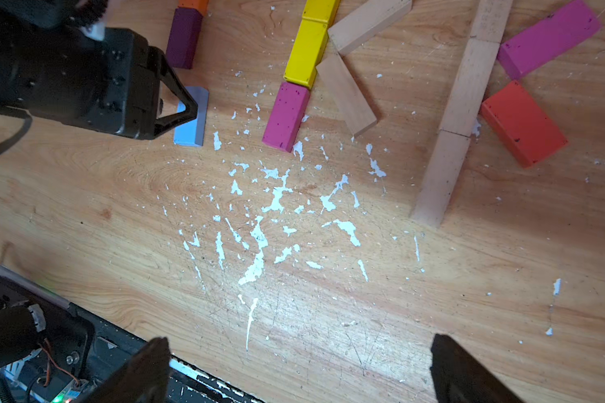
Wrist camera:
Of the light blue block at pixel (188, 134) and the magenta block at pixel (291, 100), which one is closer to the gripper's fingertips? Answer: The magenta block.
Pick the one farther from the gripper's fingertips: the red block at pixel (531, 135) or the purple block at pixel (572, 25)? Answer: The purple block.
